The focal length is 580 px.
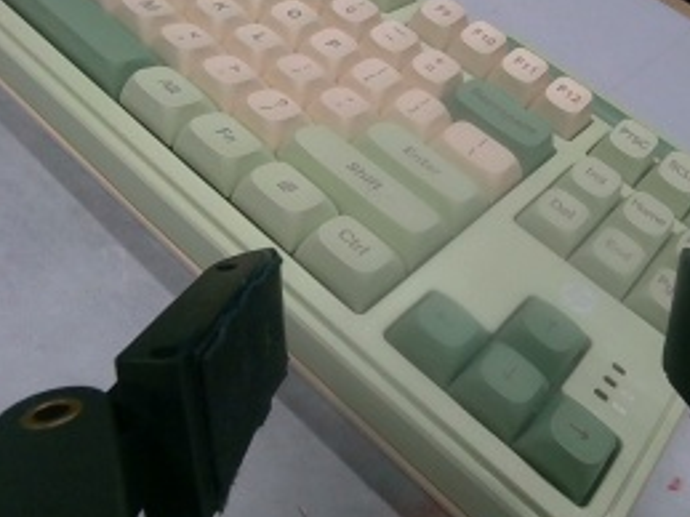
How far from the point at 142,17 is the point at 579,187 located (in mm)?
140

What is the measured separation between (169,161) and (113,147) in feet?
0.052

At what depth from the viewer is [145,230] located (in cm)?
17.1

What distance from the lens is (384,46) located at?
0.194m

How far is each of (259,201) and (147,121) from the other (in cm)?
4.3

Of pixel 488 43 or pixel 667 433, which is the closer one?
pixel 667 433

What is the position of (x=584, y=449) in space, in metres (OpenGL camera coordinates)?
(0.050, -0.040, -0.115)

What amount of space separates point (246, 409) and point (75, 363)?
7.4 centimetres

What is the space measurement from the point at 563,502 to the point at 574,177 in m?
0.095

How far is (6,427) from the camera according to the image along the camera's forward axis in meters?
0.069

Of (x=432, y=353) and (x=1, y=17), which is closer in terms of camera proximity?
(x=432, y=353)

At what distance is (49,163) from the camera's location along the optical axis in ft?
0.591

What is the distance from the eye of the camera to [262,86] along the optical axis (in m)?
0.177

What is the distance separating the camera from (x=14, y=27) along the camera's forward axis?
0.601 feet

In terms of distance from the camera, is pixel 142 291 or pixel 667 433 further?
pixel 142 291

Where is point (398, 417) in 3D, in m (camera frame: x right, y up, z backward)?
(0.012, -0.034, -0.125)

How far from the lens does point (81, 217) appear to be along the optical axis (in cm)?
17.0

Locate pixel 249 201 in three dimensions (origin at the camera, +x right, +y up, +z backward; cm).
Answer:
(-2.3, 1.4, -15.1)

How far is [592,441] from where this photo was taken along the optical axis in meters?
0.117

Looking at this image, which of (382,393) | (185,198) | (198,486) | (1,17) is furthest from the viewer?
(1,17)

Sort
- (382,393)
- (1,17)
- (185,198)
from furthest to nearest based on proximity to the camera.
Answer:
(1,17) > (185,198) > (382,393)

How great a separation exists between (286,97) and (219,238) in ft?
0.164

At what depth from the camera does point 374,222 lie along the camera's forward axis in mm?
150
